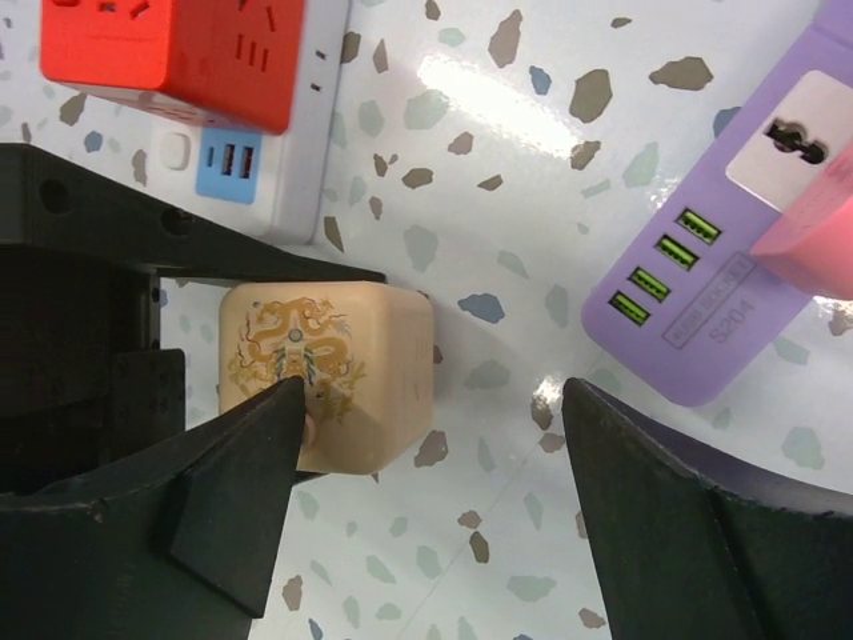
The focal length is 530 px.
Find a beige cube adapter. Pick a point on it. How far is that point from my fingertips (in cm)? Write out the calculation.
Where the fingertips would meet: at (432, 391), depth ≈ 14.9 cm
Beige cube adapter: at (356, 339), depth ≈ 14.9 cm
Forward = object depth - fingertip depth = 14.9 - 14.9 = 0.0 cm
Right of the fingertips ≈ -2.1 cm
Down from the fingertips ≈ -1.5 cm
Total distance = √(forward² + right² + down²) = √(0.0² + (-2.1)² + (-1.5)²) = 2.6 cm
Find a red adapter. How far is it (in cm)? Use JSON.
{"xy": [205, 63], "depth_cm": 16.5}
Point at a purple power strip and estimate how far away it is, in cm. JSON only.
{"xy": [724, 310], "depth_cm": 15.3}
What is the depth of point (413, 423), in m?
0.174
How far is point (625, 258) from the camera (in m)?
0.163
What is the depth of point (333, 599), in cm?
25.7
